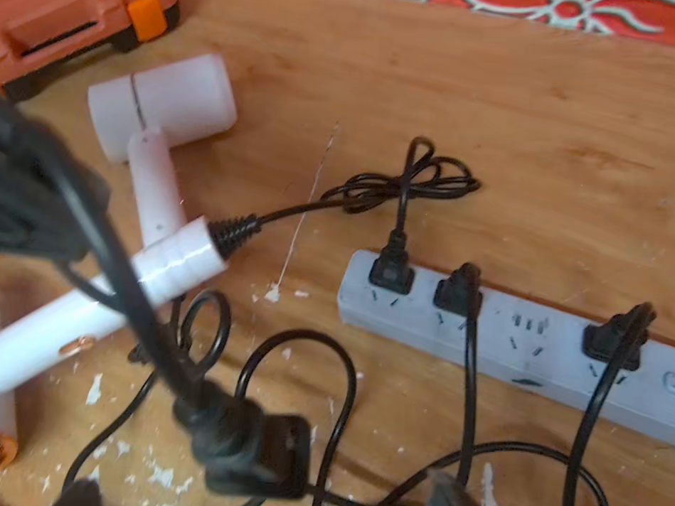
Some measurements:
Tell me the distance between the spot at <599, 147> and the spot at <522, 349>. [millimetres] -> 204 mm
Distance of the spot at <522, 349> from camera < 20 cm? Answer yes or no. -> no
